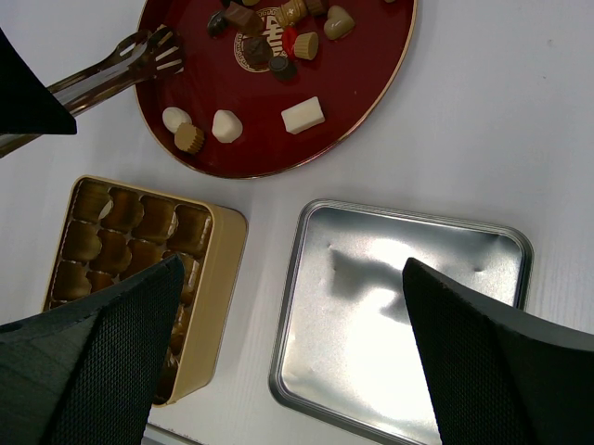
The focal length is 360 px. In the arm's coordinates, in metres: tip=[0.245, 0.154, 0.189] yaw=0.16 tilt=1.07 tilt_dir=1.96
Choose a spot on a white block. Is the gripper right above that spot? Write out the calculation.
White block: at (306, 115)
Where the gripper would land: (371, 272)
Error right in the image ≈ -0.050 m
Error up in the image ≈ 0.140 m
Image right, in the arm's axes = (cos(yaw), sin(yaw)) = (cos(0.16), sin(0.16)) = (0.987, 0.159)
Image up, in the arm's axes = (-sin(yaw), cos(yaw)) = (-0.159, 0.987)
Move = error right · image right + error up · image up = -0.050 · (0.987, 0.159) + 0.140 · (-0.159, 0.987) = (-0.072, 0.130) m
New position = tip + move = (0.245, 0.154) + (-0.072, 0.130) = (0.173, 0.284) m
Length of the move = √((-0.072)² + 0.130²) = 0.149 m
Lined up (within 0.02 m)? 0.149 ≥ 0.02, so no
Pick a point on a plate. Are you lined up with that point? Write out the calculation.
Plate: at (351, 73)
Where the gripper would land: (371, 272)
Error right in the image ≈ -0.012 m
Error up in the image ≈ 0.181 m
Image right, in the arm's axes = (cos(yaw), sin(yaw)) = (cos(0.16), sin(0.16)) = (0.987, 0.159)
Image up, in the arm's axes = (-sin(yaw), cos(yaw)) = (-0.159, 0.987)
Move = error right · image right + error up · image up = -0.012 · (0.987, 0.159) + 0.181 · (-0.159, 0.987) = (-0.041, 0.177) m
New position = tip + move = (0.245, 0.154) + (-0.041, 0.177) = (0.204, 0.331) m
Length of the move = √((-0.041)² + 0.177²) = 0.182 m
Lined up (within 0.02 m)? 0.182 ≥ 0.02, so no
